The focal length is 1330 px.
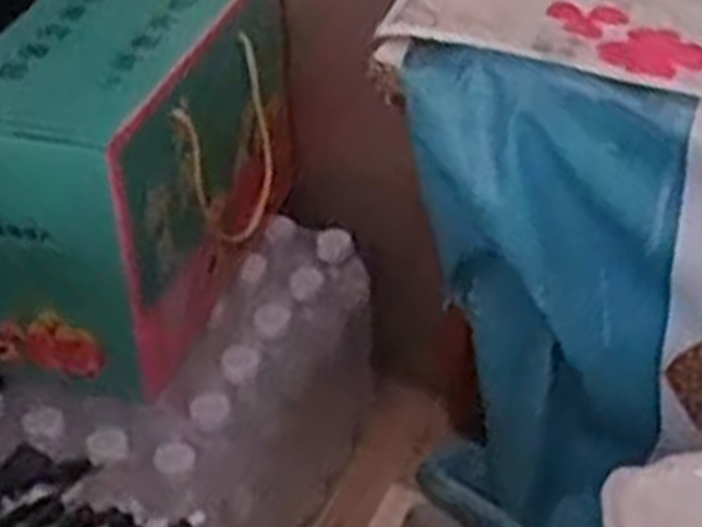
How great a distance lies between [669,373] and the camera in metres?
0.907

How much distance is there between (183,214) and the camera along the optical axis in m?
1.027

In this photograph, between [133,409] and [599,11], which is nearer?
[599,11]

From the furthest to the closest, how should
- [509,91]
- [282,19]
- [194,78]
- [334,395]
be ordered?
[334,395] > [282,19] > [194,78] > [509,91]

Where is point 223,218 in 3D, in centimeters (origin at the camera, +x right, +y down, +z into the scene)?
(-10.3, -3.7, 107.5)

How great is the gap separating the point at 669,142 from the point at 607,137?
0.117 ft

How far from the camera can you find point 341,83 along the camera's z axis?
3.948 feet

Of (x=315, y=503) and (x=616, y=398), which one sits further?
(x=315, y=503)

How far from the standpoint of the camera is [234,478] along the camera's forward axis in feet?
3.439

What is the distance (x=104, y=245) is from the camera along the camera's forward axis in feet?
3.143

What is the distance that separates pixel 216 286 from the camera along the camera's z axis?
1.097 m

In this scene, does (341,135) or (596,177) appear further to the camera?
(341,135)

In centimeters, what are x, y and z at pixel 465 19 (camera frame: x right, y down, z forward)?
(7.3, -15.7, 86.2)

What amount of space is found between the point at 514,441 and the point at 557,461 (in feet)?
0.104

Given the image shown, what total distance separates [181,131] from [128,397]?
0.700 ft

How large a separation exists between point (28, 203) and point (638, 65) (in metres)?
0.430

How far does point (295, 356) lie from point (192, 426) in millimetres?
139

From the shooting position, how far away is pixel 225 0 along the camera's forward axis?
3.423 feet

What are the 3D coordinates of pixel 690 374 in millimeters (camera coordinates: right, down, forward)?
(225, 74, 900)

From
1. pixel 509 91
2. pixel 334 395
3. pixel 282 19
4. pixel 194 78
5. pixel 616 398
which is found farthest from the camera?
pixel 334 395

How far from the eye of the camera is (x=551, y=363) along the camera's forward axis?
88.0 centimetres

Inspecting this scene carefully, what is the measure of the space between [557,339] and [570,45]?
18.9cm

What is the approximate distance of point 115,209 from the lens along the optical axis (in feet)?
3.076
